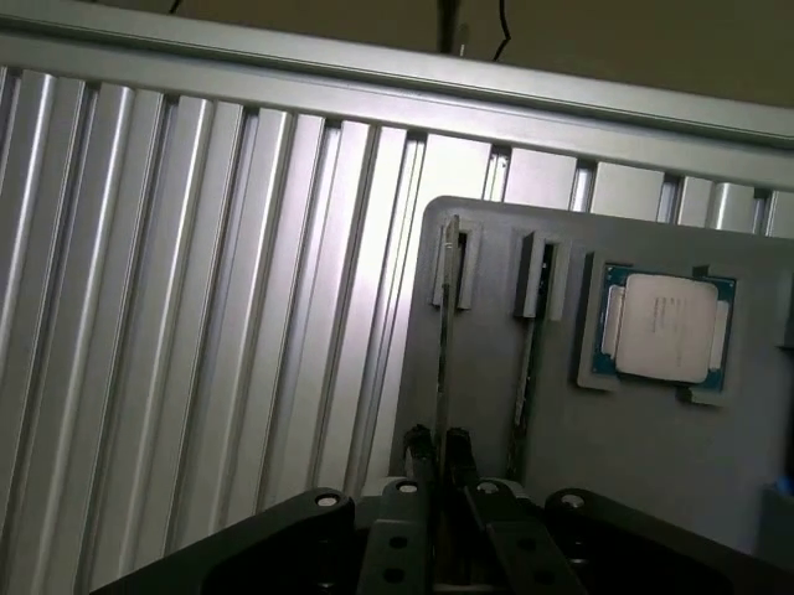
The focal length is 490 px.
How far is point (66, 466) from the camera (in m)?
0.233
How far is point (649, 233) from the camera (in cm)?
21.6
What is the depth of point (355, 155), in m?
0.230
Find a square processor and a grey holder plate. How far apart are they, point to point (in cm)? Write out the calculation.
Square processor: pixel (664, 325), depth ≈ 20.2 cm
Grey holder plate: pixel (594, 459), depth ≈ 21.4 cm
Offset in the image plane ≈ 6.4 cm
Depth offset = 21.4 - 20.2 = 1.2 cm
Straight-line distance = √(offset in the image plane² + depth offset²) = √(6.4² + 1.2²) = 6.5 cm
